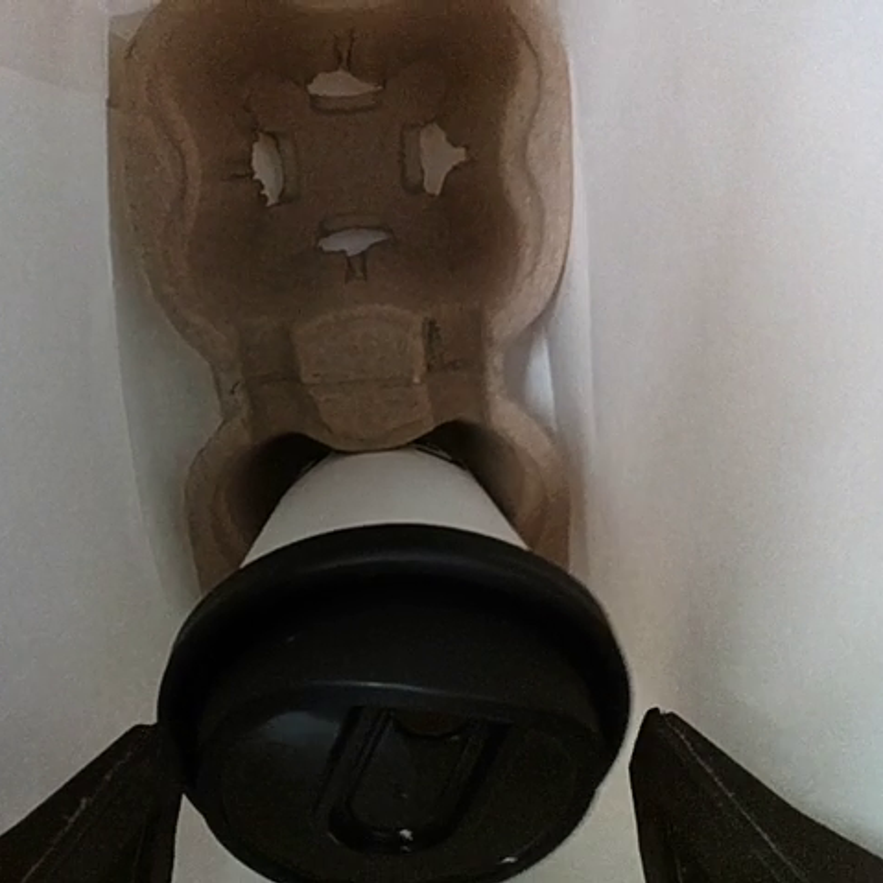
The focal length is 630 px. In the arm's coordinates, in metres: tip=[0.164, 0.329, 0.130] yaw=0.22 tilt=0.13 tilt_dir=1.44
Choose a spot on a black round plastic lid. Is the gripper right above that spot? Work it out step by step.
Black round plastic lid: at (393, 684)
Spot straight below the gripper: (403, 759)
Gap right in the image ≈ -0.002 m
Gap up in the image ≈ 0.028 m
Image right, in the arm's axes = (cos(yaw), sin(yaw)) = (cos(0.22), sin(0.22)) = (0.976, 0.218)
Image up, in the arm's axes = (-sin(yaw), cos(yaw)) = (-0.218, 0.976)
Move = gap right · image right + gap up · image up = -0.002 · (0.976, 0.218) + 0.028 · (-0.218, 0.976) = (-0.008, 0.027) m
Target = tip + move = (0.164, 0.329) + (-0.008, 0.027) = (0.156, 0.356) m
Length of the move = √((-0.008)² + 0.027²) = 0.028 m
Lined up (within 0.02 m)? 0.028 ≥ 0.02, so no
